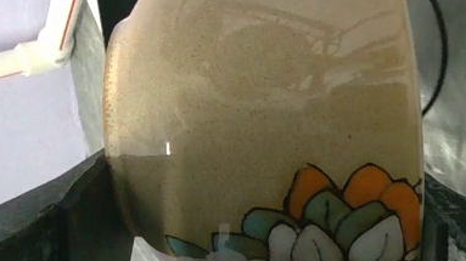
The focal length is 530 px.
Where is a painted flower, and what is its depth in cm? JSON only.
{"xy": [323, 245], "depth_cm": 9.4}
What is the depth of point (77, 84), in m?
0.57
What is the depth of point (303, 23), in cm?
9.4
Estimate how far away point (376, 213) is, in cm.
9.2
